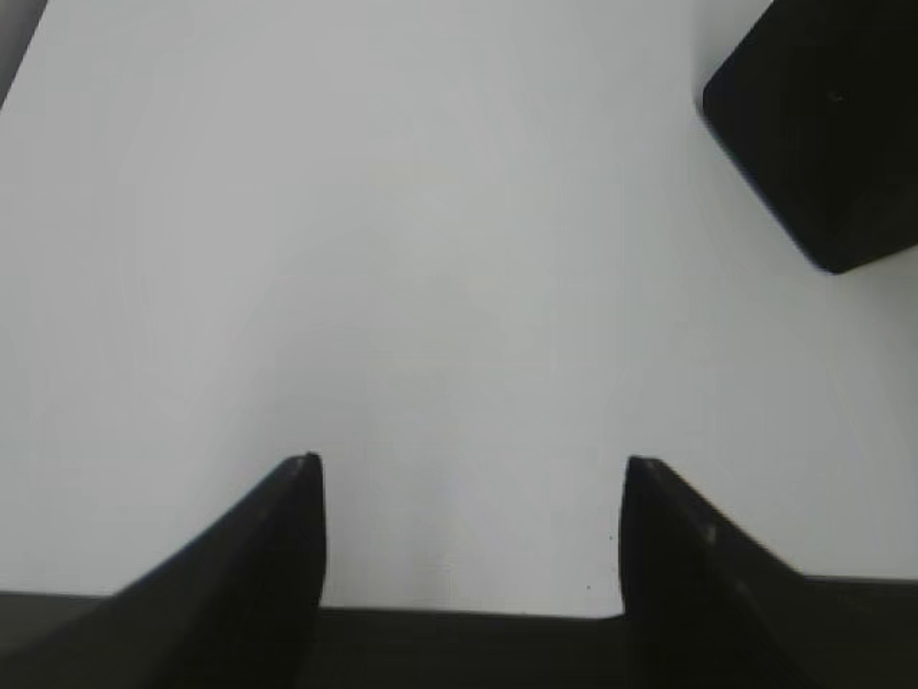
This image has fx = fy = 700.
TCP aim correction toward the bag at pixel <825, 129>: 19.3 centimetres right, then 3.1 centimetres up
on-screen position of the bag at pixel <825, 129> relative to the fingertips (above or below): above
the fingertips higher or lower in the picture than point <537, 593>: higher
